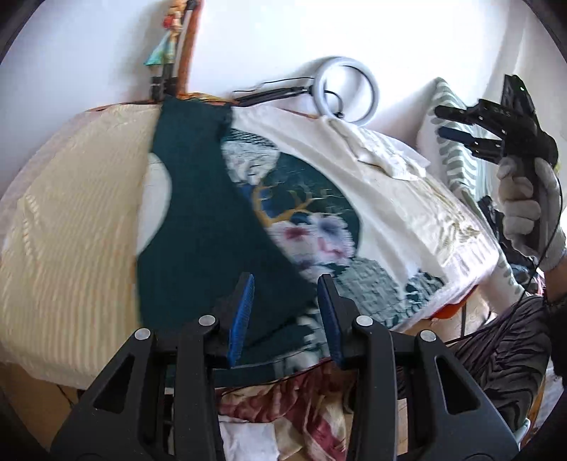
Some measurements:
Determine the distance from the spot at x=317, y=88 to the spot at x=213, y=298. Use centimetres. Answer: 61.9 centimetres
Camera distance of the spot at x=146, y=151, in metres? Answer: 0.266 metres
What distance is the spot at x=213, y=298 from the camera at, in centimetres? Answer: 15.1 centimetres
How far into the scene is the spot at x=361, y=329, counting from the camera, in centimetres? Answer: 7.0 centimetres
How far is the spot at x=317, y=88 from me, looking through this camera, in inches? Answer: 21.4 inches
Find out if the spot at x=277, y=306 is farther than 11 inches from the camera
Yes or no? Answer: no
